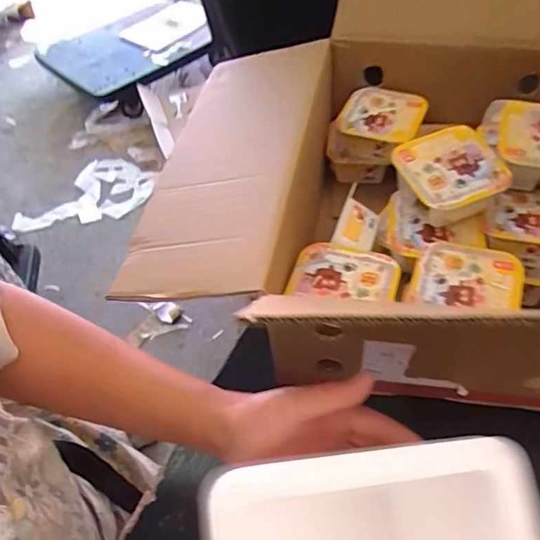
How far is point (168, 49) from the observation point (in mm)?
2420

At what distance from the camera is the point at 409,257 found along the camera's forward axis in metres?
0.534

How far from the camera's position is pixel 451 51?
27.25 inches

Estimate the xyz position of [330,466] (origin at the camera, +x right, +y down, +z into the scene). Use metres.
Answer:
(0.031, 0.098, 0.225)

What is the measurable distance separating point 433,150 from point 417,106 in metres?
0.163

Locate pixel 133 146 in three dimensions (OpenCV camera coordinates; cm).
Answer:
(-54.1, -47.8, 224.1)

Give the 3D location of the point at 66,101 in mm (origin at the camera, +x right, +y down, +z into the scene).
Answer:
(-868, -699, 2450)

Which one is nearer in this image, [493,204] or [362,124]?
[493,204]

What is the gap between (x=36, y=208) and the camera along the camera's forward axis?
7.139ft

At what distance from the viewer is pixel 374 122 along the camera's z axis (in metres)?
0.694

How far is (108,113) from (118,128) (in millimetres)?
75

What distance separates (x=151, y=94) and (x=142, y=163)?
36.5 cm

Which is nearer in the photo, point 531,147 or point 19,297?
point 19,297

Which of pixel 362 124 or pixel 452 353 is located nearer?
pixel 452 353

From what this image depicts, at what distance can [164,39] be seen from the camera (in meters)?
2.550

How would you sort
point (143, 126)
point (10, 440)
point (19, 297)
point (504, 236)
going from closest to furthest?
1. point (10, 440)
2. point (19, 297)
3. point (504, 236)
4. point (143, 126)

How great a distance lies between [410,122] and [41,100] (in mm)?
2211

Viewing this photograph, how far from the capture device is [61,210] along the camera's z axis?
206.7cm

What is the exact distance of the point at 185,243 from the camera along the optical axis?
521mm

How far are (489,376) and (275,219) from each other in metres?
0.265

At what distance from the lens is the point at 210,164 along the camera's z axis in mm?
603

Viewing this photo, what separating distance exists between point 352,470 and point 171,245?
1.154 ft

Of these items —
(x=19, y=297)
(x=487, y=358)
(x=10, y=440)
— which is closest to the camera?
(x=10, y=440)
